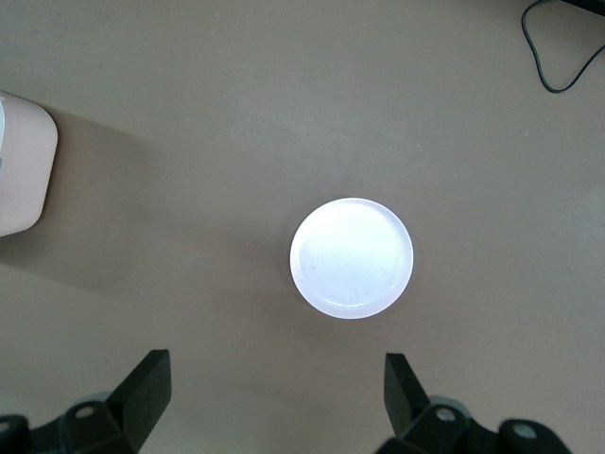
For this photo, is the surface at (398, 357) or the surface at (565, 140) closer to the camera?
the surface at (398, 357)
Looking at this photo, what's the depth of the surface at (569, 238)?
approximately 55.4 cm
Give me the depth of the surface at (552, 270).
approximately 56.1 cm
What depth would a depth sensor at the camera report for the surface at (507, 327)?
approximately 57.3 cm
So how far away from us is the surface at (547, 113) in this picture?
approximately 53.3 cm
